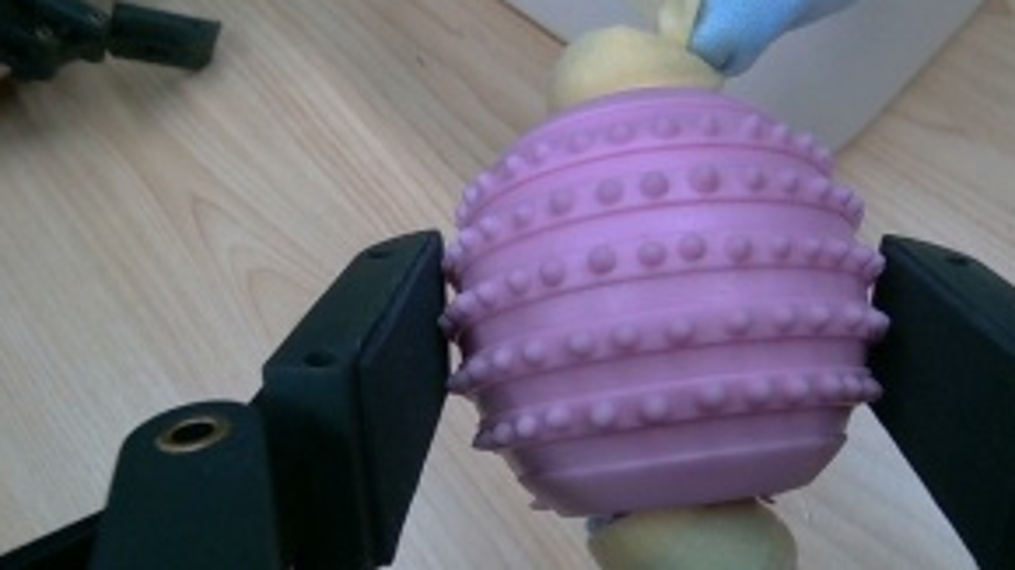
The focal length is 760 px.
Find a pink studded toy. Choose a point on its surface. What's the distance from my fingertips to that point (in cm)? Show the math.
Where the fingertips would meet: at (657, 306), depth: about 11.2 cm
Pink studded toy: at (663, 323), depth: about 7.4 cm
Forward = object depth - fingertip depth = 7.4 - 11.2 = -3.8 cm
Right of the fingertips: about -0.2 cm
Down from the fingertips: about -0.1 cm
Distance = sqrt(forward^2 + right^2 + down^2) = sqrt((-3.8)^2 + (-0.2)^2 + (-0.1)^2) = 3.8 cm
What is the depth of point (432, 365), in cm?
9.1
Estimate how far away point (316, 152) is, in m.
0.31
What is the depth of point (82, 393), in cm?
27.4
